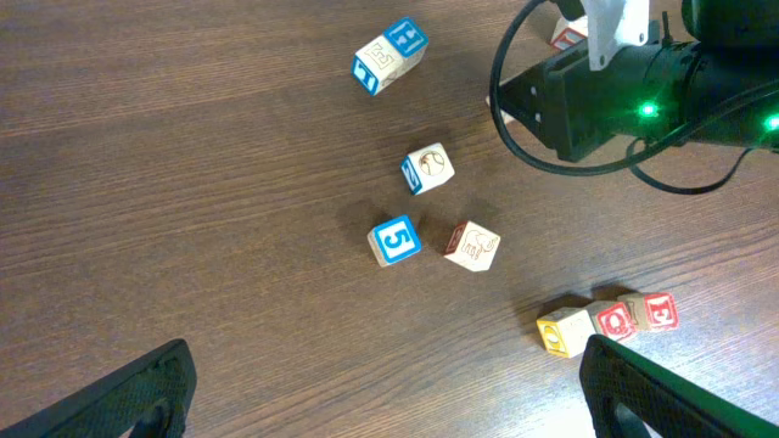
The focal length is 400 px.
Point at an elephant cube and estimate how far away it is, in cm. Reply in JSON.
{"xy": [471, 248], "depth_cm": 31.4}
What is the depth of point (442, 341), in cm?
32.6
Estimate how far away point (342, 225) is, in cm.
32.9
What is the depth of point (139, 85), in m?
0.318
